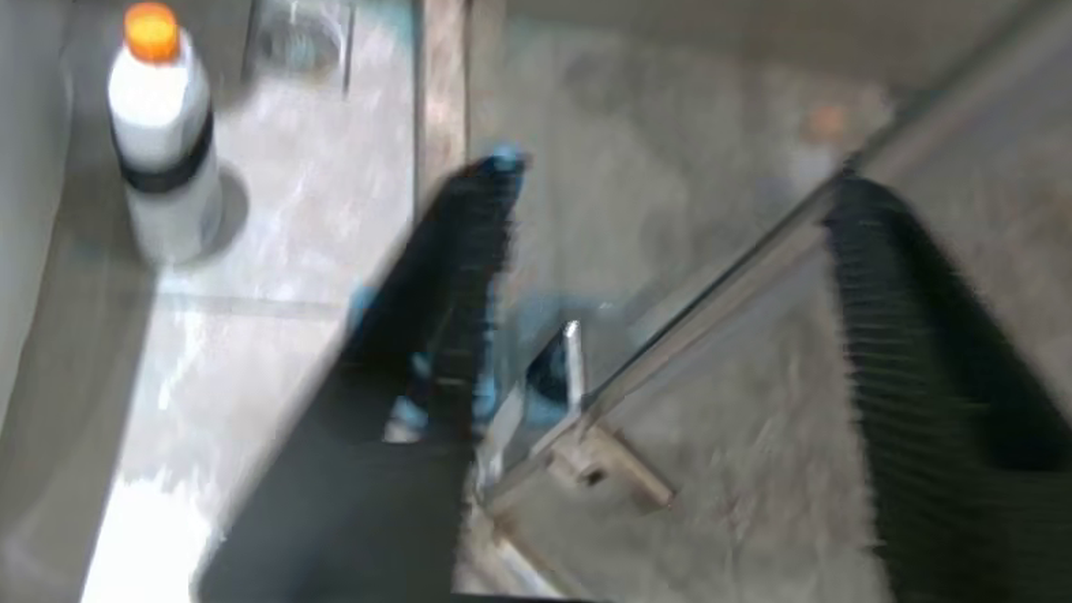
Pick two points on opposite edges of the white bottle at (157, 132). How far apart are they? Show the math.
Physical size ≈ 5.7 cm
Opposite edges: (115, 139), (212, 124)
Size in the image = √((212 - 115)² + (139 - 124)²) = 98 px
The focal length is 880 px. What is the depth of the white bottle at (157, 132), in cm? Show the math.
Distance from the camera = focal length × physical size / size in the image = 880 × 5.7 / 98 = 51.2 cm
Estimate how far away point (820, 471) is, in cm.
72.8
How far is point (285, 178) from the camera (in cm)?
74.9
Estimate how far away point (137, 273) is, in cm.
67.5
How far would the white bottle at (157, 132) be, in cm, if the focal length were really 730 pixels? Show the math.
Distance from the camera = focal length × physical size / size in the image = 730 × 5.7 / 98 = 42.5 cm
